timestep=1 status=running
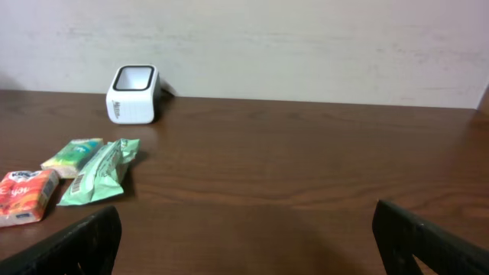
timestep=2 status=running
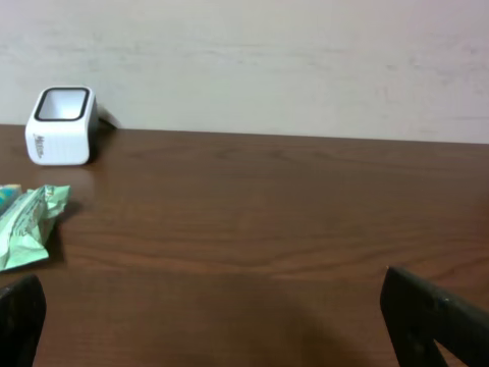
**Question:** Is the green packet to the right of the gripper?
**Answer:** no

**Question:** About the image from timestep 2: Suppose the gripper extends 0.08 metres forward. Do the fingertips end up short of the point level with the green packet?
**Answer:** yes

